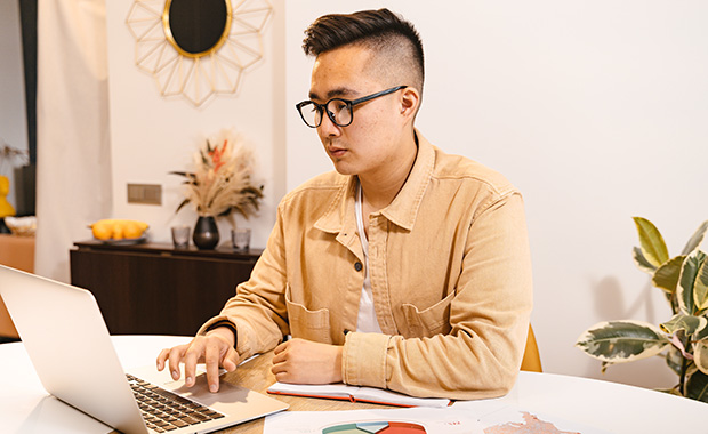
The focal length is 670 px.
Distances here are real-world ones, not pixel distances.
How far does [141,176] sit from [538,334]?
2269 mm

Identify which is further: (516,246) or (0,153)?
(0,153)

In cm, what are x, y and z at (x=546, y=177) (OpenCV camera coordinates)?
(72, -15, 249)

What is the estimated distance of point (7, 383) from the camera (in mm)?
1309

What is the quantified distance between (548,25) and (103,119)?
8.84 ft

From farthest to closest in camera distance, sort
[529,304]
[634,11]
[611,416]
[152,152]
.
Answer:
[152,152] → [634,11] → [529,304] → [611,416]

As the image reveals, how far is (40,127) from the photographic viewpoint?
3850 mm

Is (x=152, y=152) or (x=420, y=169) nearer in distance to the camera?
(x=420, y=169)

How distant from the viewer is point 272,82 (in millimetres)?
3240

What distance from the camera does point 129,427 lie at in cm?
100

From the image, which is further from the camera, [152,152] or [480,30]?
[152,152]

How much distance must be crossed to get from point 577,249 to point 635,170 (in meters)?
0.35

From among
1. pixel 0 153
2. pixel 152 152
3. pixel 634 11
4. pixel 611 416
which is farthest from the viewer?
pixel 0 153

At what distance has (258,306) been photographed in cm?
162

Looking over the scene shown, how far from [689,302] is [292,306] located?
123 cm

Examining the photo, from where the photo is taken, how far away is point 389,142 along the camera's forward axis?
4.96 feet

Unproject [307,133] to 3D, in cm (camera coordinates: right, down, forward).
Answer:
(-20, -36, 286)

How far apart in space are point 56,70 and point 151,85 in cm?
70

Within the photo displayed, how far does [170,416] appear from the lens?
1.07 meters

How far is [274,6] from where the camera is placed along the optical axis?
319 centimetres

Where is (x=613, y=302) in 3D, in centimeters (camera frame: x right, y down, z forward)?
(95, 31, 244)

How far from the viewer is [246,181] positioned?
10.5 feet

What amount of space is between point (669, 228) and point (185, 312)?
210 centimetres
